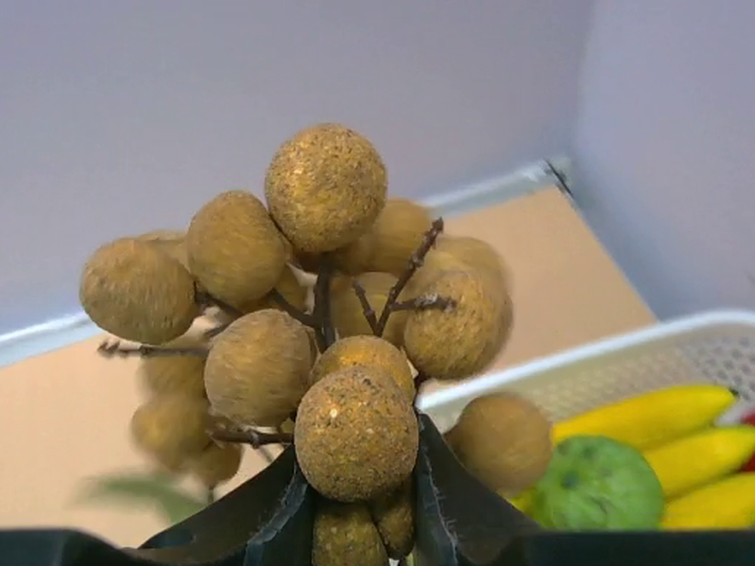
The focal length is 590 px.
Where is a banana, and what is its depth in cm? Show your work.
Pixel: (708, 454)
Edges: (699, 432), (716, 479)
Size in the image = √((716 − 699)² + (479 − 432)²) = 50 px
True size ≈ 2.8 cm
Depth = focal length × true size ÷ size in the image = 590 × 2.8 ÷ 50 = 33.0 cm
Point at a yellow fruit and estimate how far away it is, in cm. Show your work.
Pixel: (647, 420)
Edges: (638, 395), (652, 445)
Size in the image = √((652 − 638)² + (445 − 395)²) = 52 px
True size ≈ 3.3 cm
Depth = focal length × true size ÷ size in the image = 590 × 3.3 ÷ 52 = 37.4 cm
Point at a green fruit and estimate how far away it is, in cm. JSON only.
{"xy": [599, 483], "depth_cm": 31.4}
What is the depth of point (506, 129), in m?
0.561
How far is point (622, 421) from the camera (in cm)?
36.3
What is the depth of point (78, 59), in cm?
40.2
